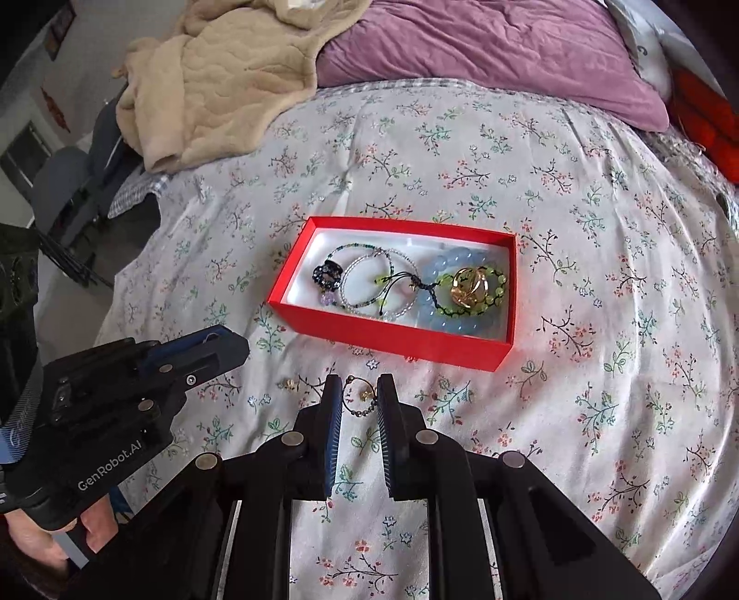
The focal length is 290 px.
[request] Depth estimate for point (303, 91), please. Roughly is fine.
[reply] 19 in.
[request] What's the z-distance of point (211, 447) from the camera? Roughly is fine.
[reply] 9 in.
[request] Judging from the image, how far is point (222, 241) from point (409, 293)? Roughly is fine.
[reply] 11 in.
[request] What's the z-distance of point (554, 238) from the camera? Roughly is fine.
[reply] 9 in.
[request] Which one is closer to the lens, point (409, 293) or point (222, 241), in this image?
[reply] Point (409, 293).
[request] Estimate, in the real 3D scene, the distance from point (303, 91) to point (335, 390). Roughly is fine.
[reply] 25 in.
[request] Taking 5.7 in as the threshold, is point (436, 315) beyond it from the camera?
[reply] Yes.
